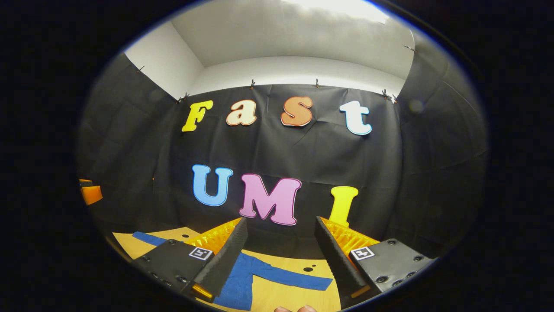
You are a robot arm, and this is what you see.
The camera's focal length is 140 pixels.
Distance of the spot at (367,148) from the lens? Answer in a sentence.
The spot at (367,148) appears at a camera distance of 70.0 cm.
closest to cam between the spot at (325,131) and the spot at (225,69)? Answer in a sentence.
Of the spot at (325,131) and the spot at (225,69), the shallower in depth is the spot at (325,131).
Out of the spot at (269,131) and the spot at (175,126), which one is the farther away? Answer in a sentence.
Of the spot at (269,131) and the spot at (175,126), the more remote from the camera is the spot at (175,126).
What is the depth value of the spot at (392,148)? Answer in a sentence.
From the viewpoint of this photo, the spot at (392,148) is 65.8 cm away.
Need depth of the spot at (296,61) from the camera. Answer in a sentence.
The range from the camera to the spot at (296,61) is 123.4 cm.
